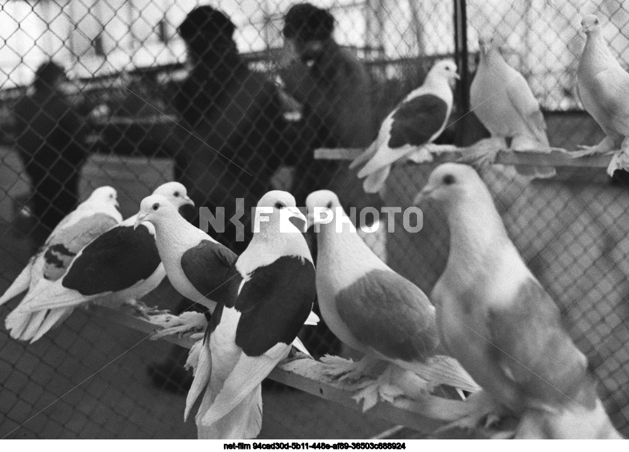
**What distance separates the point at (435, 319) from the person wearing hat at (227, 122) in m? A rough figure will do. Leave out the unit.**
1.1

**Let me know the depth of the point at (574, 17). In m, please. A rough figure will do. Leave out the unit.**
3.4

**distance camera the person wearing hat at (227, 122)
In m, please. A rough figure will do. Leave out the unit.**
3.6

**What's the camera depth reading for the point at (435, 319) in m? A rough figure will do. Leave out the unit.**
3.4

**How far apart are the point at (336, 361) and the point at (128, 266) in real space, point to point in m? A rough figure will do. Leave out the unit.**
0.9

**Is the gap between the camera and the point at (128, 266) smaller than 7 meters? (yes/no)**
yes

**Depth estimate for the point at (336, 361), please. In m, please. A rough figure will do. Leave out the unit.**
3.6

